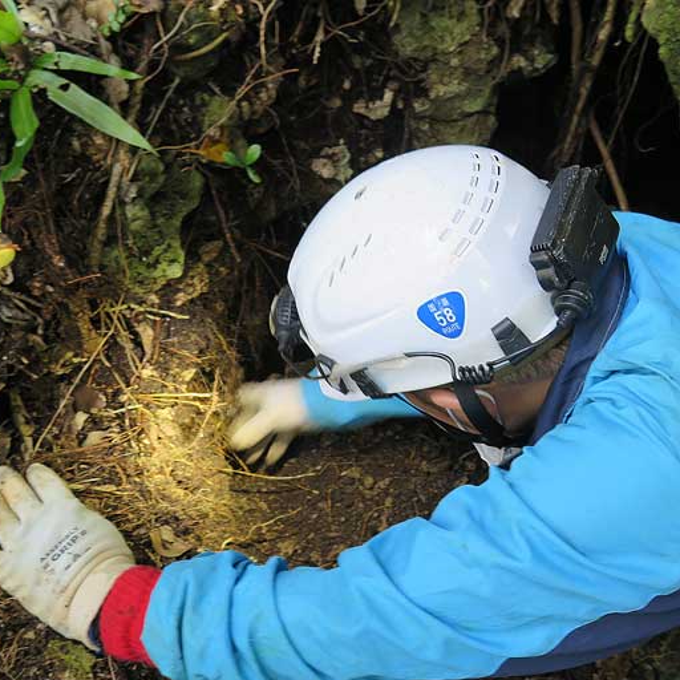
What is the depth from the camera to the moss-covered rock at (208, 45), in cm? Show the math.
Edge pixels: (200, 0), (200, 79)
Physical size across the view: about 20.7 cm
Apparent size = 79 - 0 = 79 px
Focal length: about 840 px
Distance from the camera = focal length * physical size / apparent size = 840 * 20.7 / 79 = 220.1 cm
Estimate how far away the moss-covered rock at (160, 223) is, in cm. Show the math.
Edge pixels: (172, 163), (139, 293)
Physical size across the view: about 37.6 cm
Apparent size = sqrt((172 - 139)^2 + (293 - 163)^2) = 134 px
Distance from the camera = focal length * physical size / apparent size = 840 * 37.6 / 134 = 235.7 cm
